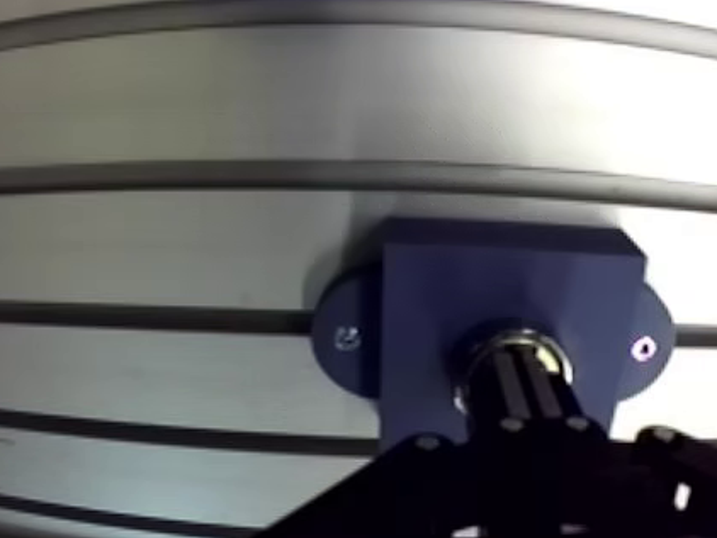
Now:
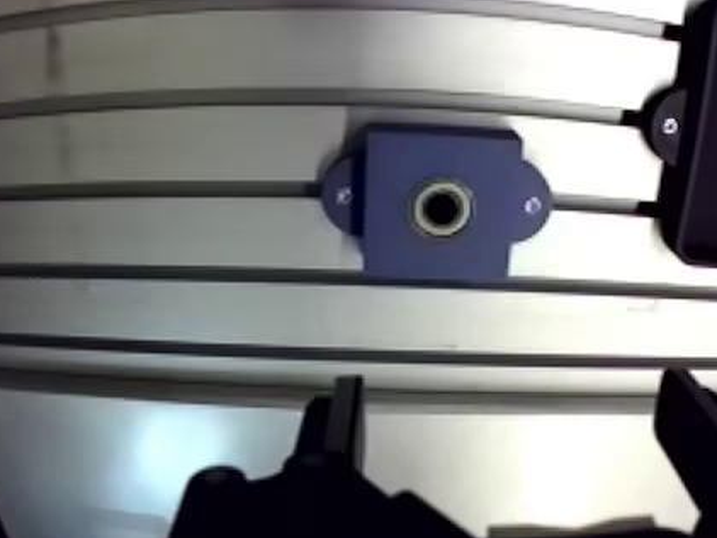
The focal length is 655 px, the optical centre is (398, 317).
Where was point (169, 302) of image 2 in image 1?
[102, 466]
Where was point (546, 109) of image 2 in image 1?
[662, 193]
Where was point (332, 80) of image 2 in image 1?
[324, 147]
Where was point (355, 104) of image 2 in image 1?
[365, 186]
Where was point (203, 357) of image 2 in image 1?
[156, 533]
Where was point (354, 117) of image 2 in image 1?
[363, 208]
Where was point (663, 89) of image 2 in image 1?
out of view
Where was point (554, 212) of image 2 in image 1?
[674, 354]
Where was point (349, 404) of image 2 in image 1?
on the gripper
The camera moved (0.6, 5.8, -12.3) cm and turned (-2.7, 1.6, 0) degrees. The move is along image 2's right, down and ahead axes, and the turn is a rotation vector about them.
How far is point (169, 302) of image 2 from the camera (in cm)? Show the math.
Same point in image 1: (102, 466)
Lens distortion: too large to triangulate
Estimated depth ≈ 36.5 cm
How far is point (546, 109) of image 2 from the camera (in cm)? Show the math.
Same point in image 1: (662, 193)
Lens distortion: too large to triangulate
Estimated depth ≈ 32.3 cm
